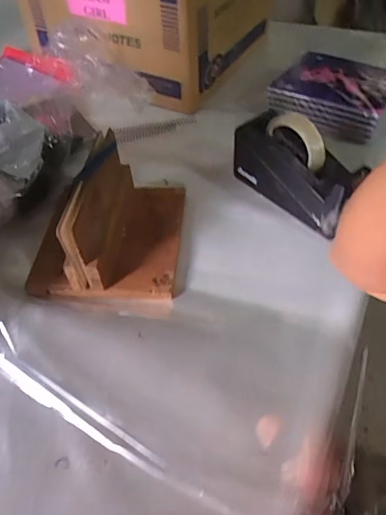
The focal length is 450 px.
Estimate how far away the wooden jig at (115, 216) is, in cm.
62.3
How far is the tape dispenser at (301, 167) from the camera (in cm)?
65.1
